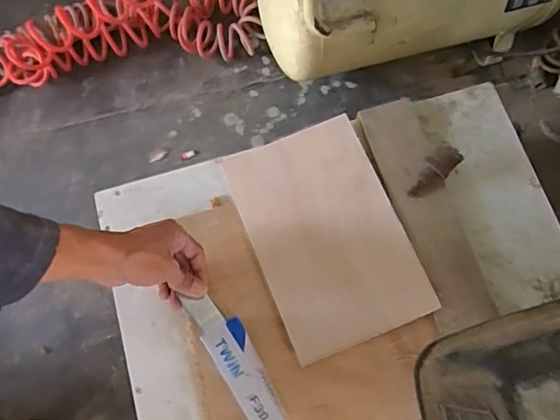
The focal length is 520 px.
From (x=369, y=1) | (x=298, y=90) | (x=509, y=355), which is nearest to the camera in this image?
(x=509, y=355)

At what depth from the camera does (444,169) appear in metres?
0.625

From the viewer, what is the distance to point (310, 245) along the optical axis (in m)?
0.640

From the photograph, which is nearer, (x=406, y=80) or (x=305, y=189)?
(x=305, y=189)

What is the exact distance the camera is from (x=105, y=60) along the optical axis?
3.183 ft

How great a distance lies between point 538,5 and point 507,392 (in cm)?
75.8

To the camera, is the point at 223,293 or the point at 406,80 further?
the point at 406,80

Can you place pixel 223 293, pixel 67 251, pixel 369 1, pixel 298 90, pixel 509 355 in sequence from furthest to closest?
pixel 298 90, pixel 369 1, pixel 223 293, pixel 67 251, pixel 509 355

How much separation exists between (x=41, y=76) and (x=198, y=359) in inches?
24.94

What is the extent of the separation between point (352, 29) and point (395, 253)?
32.5cm

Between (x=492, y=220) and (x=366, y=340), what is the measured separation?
0.220 m

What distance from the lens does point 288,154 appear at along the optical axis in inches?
25.92

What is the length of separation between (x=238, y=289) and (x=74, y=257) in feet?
0.726

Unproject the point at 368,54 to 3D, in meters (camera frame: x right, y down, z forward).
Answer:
(0.137, -0.241, 0.804)

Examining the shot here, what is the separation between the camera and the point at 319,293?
0.624m

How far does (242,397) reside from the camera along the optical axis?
21.34 inches

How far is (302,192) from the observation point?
0.650 m

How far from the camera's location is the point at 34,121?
96.0 cm

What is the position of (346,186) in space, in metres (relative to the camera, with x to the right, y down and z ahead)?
(0.083, -0.029, 0.649)

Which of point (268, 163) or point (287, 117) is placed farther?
point (287, 117)

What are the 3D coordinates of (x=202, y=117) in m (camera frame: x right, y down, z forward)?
(-0.143, -0.169, 0.950)

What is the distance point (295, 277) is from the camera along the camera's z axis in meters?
0.631

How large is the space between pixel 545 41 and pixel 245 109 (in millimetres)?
536
